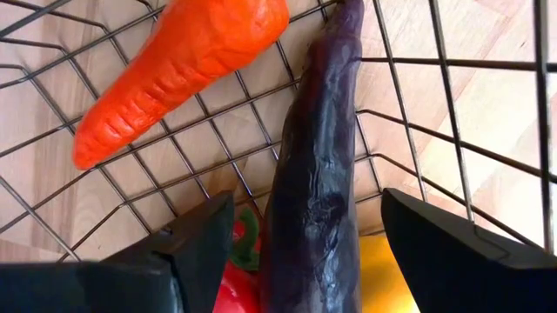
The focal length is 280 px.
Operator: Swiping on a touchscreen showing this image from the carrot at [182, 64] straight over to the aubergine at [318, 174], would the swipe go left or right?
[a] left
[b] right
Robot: b
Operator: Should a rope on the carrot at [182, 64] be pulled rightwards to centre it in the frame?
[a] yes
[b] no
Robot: a
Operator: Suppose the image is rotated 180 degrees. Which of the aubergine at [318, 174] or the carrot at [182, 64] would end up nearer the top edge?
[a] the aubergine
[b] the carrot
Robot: a
